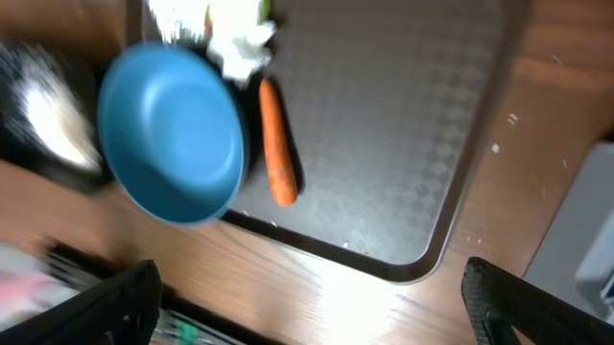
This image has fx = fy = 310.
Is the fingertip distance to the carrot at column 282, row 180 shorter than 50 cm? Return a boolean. true
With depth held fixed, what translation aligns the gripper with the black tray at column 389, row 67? right 7.7 cm and up 3.9 cm
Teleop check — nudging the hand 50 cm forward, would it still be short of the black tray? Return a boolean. false
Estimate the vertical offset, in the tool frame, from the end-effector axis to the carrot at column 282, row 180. down 7.5 cm
